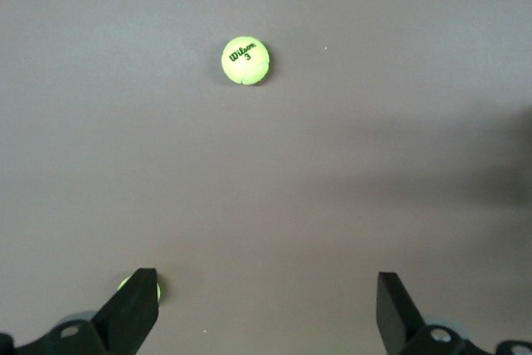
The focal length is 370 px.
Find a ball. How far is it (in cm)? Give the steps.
Position in the image: (246, 55)
Edge pixels: (222, 60), (269, 60)
Size in the image = 269 - 222 = 47 px
True size ≈ 6.7 cm
Distance = focal length · true size / size in the image = 370 · 6.7 / 47 = 52.7 cm
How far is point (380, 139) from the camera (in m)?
0.605
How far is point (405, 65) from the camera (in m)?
0.583
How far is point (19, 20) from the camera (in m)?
0.565
